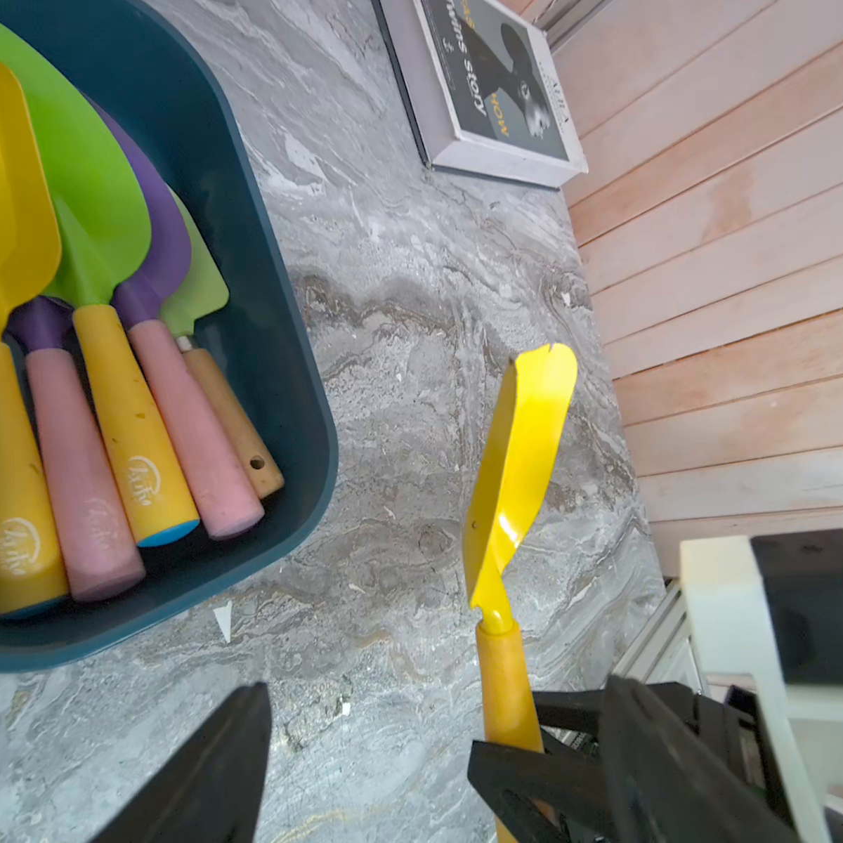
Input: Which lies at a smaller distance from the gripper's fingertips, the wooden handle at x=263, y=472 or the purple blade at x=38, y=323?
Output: The wooden handle
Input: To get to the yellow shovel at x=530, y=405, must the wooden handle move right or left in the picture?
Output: Right
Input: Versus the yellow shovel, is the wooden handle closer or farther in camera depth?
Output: Farther
